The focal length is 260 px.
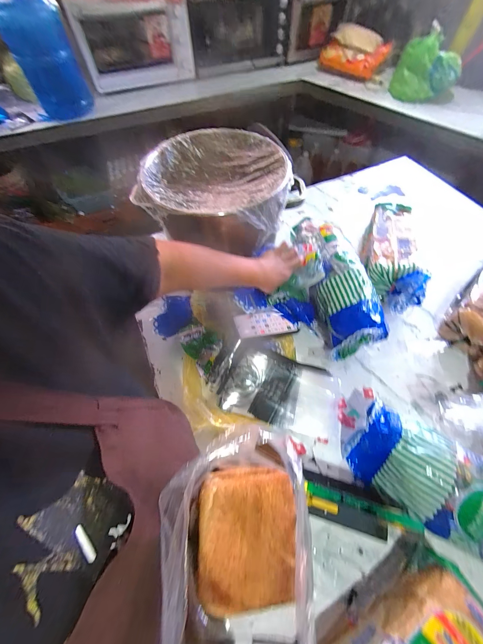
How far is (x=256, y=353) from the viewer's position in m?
0.590

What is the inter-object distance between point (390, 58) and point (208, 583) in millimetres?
2543

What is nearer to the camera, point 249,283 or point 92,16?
point 249,283

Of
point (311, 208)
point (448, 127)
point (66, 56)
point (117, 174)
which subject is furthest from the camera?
point (117, 174)

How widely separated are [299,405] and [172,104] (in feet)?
6.297

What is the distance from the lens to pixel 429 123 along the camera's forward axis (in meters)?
1.441

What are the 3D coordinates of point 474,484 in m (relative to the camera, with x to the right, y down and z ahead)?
(0.352, 0.245, 0.389)

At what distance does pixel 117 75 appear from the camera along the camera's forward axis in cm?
151.2

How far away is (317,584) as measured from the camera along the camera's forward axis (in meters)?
0.427

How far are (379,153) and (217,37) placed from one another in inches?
50.13

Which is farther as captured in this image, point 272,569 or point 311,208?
point 311,208

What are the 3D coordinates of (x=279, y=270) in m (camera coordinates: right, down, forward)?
(0.081, -0.111, 0.556)

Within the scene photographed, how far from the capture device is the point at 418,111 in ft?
4.709

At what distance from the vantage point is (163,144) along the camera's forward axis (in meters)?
0.591

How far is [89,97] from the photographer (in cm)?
141.8

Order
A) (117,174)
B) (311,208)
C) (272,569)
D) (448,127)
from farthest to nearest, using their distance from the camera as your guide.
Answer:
(117,174), (448,127), (311,208), (272,569)

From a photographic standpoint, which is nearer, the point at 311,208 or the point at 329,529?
the point at 329,529

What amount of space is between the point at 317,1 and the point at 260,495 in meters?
2.684

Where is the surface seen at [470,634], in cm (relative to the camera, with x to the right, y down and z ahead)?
(28.9, 39.5, 32.5)

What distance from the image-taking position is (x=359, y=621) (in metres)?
0.369

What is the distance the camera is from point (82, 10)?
1.323 meters

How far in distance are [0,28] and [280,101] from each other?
1483 millimetres

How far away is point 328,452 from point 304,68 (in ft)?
8.053
